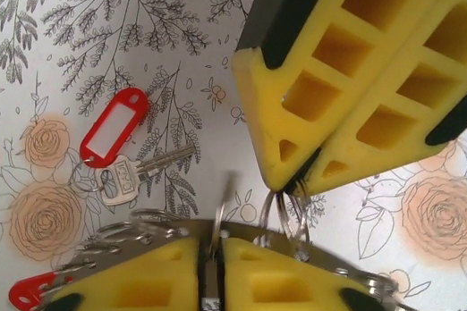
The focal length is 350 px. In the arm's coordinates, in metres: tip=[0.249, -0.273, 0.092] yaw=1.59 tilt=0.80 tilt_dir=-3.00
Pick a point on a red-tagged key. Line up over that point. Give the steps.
Red-tagged key: pixel (100, 146)
Where the gripper would land: (211, 253)
Error right in the image ≈ -0.066 m
Error up in the image ≈ 0.053 m
Image right, in the arm's axes = (cos(yaw), sin(yaw)) = (cos(1.59), sin(1.59)) = (-0.019, 1.000)
Image up, in the arm's axes = (-sin(yaw), cos(yaw)) = (-1.000, -0.019)
Move = error right * image right + error up * image up = -0.066 * (-0.019, 1.000) + 0.053 * (-1.000, -0.019) = (-0.052, -0.067) m
New position = tip + move = (0.249, -0.273) + (-0.052, -0.067) = (0.197, -0.340) m
Distance to move = sqrt((-0.052)^2 + (-0.067)^2) = 0.085 m
Lined up to begin with (within 0.02 m)? 0.085 >= 0.02, so no
